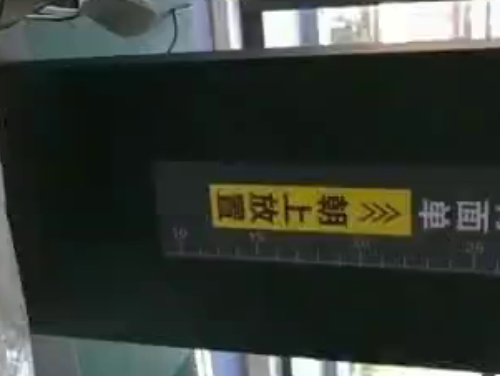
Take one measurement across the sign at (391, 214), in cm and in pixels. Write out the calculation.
Real size ≈ 3.8 cm
Edge pixels: (391, 266), (392, 168)
Size in pixels = √((392 - 391)² + (266 - 168)²) = 98 px
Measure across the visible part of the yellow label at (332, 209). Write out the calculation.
Real size ≈ 8.0 cm
Edge pixels: (210, 204), (411, 213)
Size in pixels = √((411 - 210)² + (213 - 204)²) = 201 px
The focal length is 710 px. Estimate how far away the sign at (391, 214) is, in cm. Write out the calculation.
Distance = focal length × real size / size in pixels = 710 × 3.8 / 98 = 27.5 cm
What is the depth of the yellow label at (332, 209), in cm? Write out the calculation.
Distance = focal length × real size / size in pixels = 710 × 8.0 / 201 = 28.3 cm
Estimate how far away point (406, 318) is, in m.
0.277
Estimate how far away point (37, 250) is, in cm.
32.7
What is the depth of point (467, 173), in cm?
25.3
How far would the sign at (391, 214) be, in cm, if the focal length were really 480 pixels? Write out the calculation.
Distance = focal length × real size / size in pixels = 480 × 3.8 / 98 = 18.6 cm
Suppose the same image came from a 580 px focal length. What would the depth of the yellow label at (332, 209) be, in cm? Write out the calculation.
Distance = focal length × real size / size in pixels = 580 × 8.0 / 201 = 23.1 cm
